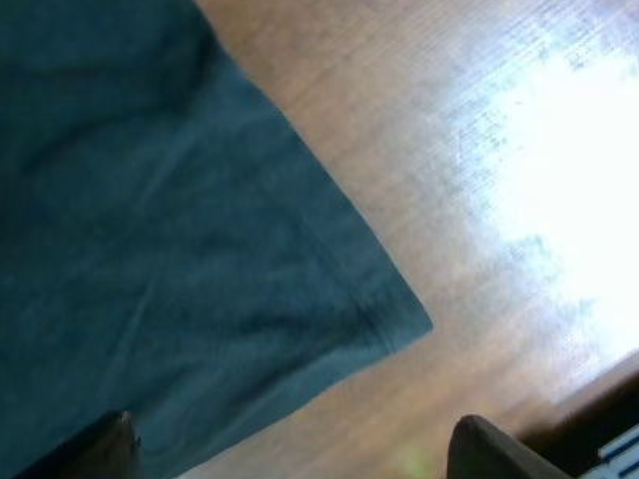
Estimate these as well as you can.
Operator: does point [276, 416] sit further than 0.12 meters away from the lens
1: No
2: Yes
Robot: 2
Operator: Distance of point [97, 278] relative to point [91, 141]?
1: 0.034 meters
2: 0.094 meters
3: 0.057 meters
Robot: 3
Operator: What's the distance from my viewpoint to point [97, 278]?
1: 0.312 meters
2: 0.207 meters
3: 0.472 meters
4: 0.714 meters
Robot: 2
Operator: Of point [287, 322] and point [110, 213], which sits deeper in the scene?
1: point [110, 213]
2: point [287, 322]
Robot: 2
